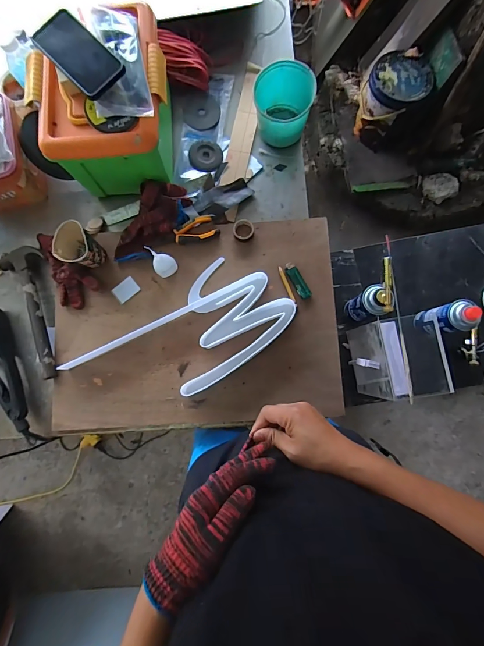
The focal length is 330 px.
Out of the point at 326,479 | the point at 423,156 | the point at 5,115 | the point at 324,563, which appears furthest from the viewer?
the point at 423,156

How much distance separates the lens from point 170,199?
67.9 centimetres

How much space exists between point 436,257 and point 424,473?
0.925 m

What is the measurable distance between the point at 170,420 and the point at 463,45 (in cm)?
144.4

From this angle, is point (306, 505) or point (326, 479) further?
point (326, 479)

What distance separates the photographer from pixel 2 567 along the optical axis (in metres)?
1.090

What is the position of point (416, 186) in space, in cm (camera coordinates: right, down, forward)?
(71.6, -56.0, 135.7)

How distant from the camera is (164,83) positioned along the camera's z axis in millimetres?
598

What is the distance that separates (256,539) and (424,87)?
1483 millimetres

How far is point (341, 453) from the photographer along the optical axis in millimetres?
411

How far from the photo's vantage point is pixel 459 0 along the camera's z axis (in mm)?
1027

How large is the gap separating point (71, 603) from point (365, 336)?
1415 mm

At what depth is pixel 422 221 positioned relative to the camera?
1371 millimetres

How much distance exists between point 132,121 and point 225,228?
0.831 feet

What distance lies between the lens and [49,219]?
2.540 feet

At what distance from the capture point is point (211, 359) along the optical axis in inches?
26.87

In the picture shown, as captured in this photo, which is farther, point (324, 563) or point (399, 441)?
point (399, 441)

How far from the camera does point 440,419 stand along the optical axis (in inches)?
54.54

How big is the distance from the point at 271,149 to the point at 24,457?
1500 millimetres

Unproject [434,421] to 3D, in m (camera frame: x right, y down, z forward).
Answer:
(0.807, 0.414, 1.387)

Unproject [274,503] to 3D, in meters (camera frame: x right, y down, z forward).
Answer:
(0.035, 0.198, 0.361)

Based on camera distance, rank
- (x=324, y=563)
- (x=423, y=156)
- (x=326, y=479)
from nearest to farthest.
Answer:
1. (x=324, y=563)
2. (x=326, y=479)
3. (x=423, y=156)

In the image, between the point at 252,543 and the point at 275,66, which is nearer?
the point at 252,543
